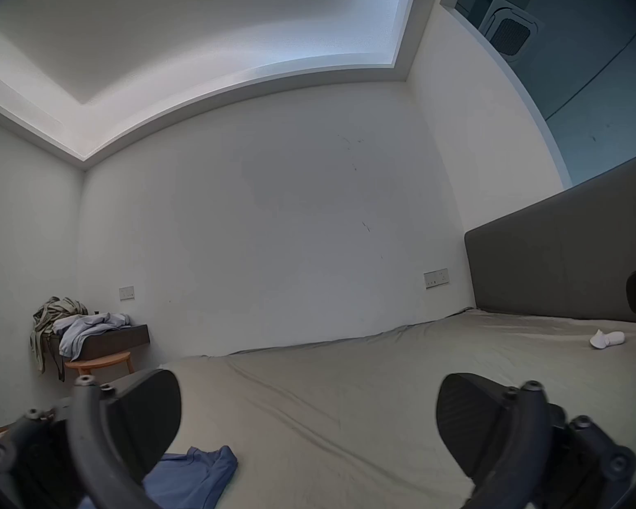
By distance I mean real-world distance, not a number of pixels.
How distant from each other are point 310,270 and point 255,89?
1.445m

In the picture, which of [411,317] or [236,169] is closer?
[411,317]

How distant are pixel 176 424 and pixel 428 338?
116.3 cm

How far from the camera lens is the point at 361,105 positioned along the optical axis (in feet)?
4.972

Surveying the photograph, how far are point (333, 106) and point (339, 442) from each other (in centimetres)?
188.3

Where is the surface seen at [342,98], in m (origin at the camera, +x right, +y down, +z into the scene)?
(0.196, -1.197, 1.528)

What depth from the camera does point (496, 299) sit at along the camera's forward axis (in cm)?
105.1

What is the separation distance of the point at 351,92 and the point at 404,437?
6.662 feet

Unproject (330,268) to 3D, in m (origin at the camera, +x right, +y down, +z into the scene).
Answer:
(0.074, 0.084, 1.367)

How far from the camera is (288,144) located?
58.15 inches

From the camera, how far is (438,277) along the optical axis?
134.5 centimetres

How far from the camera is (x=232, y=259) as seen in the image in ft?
4.536

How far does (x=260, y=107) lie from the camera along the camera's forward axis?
5.022 feet

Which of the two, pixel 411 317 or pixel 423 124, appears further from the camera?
pixel 423 124

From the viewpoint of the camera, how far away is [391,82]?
155.3 cm

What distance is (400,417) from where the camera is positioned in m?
0.453

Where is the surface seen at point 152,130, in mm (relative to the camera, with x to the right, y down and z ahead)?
(-1429, -1097, 1505)

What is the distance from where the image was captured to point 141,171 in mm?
1489

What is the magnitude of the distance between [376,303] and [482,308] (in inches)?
27.12

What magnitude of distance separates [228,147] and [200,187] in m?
0.349
